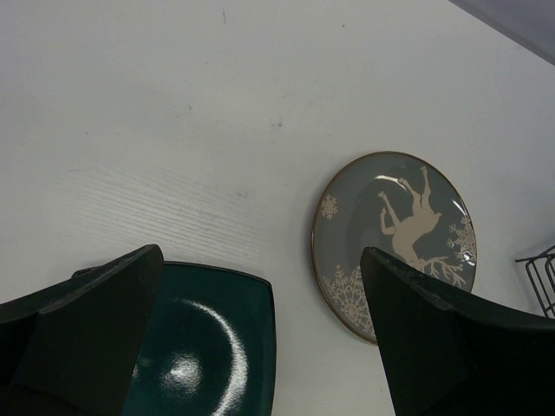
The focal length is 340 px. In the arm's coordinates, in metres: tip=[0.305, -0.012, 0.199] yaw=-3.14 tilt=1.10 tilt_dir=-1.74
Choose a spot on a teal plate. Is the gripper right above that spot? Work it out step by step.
Teal plate: at (206, 359)
Where the gripper would land: (208, 264)
Error right in the picture ≈ 0.003 m
Error up in the picture ≈ -0.081 m
Picture right, in the arm's axes = (cos(yaw), sin(yaw)) = (cos(-3.14), sin(-3.14)) = (-1.000, -0.002)
Picture up, in the arm's axes = (-sin(yaw), cos(yaw)) = (0.002, -1.000)
Move = error right * picture right + error up * picture up = 0.003 * (-1.000, -0.002) + (-0.081) * (0.002, -1.000) = (-0.003, 0.081) m
New position = tip + move = (0.305, -0.012) + (-0.003, 0.081) = (0.302, 0.069) m
Distance to move = sqrt((-0.003)^2 + 0.081^2) = 0.081 m
Lined up (within 0.02 m)? 0.081 >= 0.02, so no
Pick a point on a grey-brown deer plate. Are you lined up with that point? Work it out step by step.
Grey-brown deer plate: at (388, 201)
Where the gripper would land: (208, 264)
Error right in the picture ≈ 0.202 m
Error up in the picture ≈ 0.075 m
Picture right, in the arm's axes = (cos(yaw), sin(yaw)) = (cos(-3.14), sin(-3.14)) = (-1.000, -0.002)
Picture up, in the arm's axes = (-sin(yaw), cos(yaw)) = (0.002, -1.000)
Move = error right * picture right + error up * picture up = 0.202 * (-1.000, -0.002) + 0.075 * (0.002, -1.000) = (-0.202, -0.075) m
New position = tip + move = (0.305, -0.012) + (-0.202, -0.075) = (0.103, -0.087) m
Distance to move = sqrt((-0.202)^2 + (-0.075)^2) = 0.215 m
Lined up (within 0.02 m)? 0.215 >= 0.02, so no
